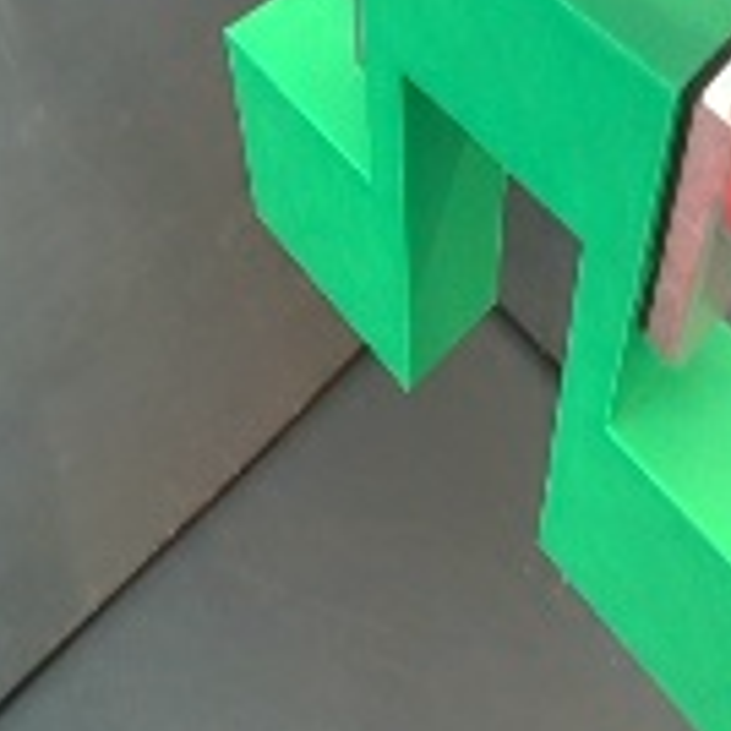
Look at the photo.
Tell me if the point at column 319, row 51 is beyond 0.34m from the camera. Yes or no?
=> No.
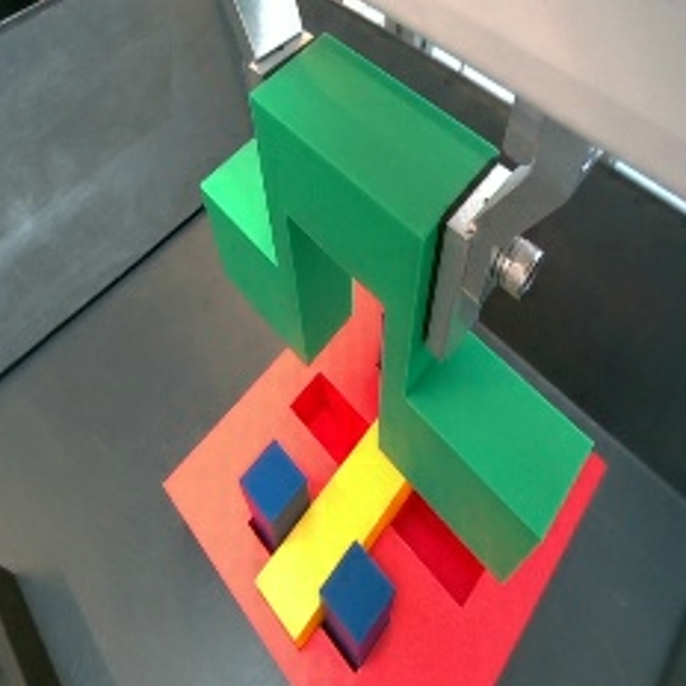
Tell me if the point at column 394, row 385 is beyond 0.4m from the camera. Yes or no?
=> No.
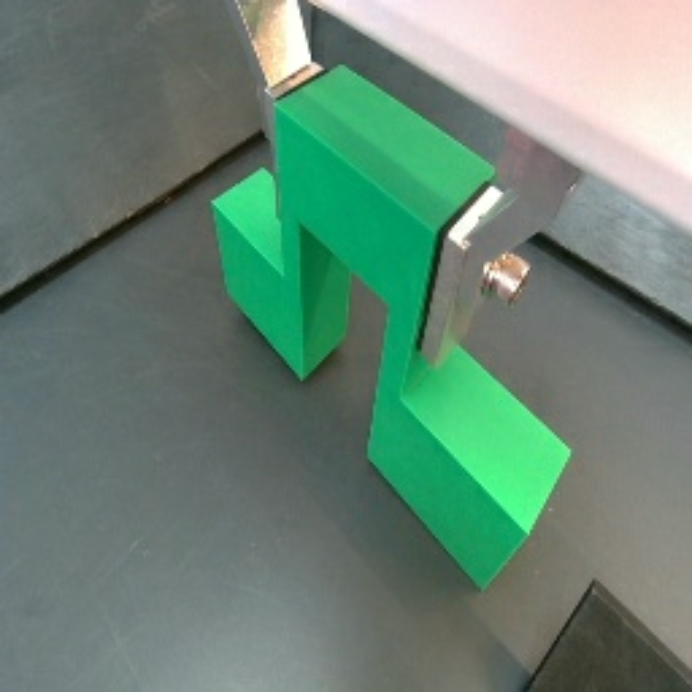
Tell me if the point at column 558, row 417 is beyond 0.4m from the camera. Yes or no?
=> No.
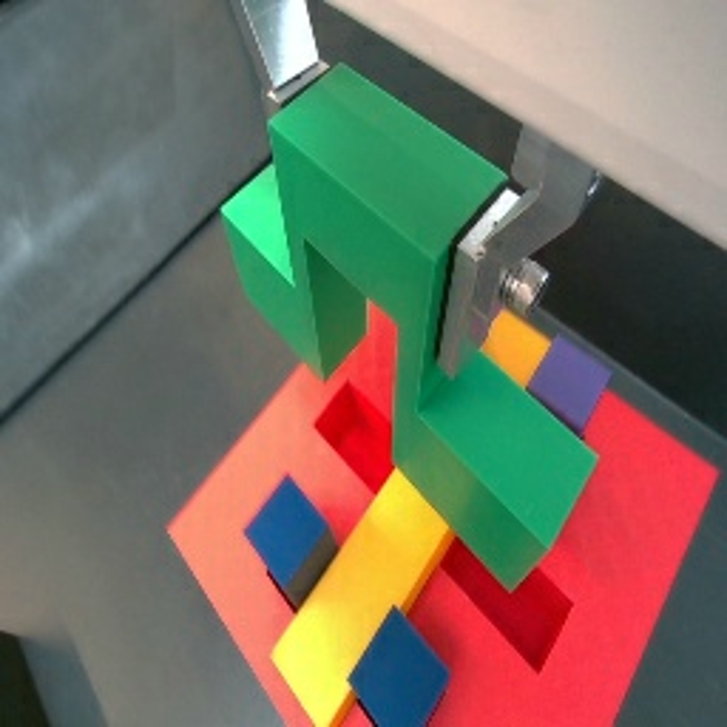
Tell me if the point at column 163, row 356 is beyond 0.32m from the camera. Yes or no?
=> Yes.
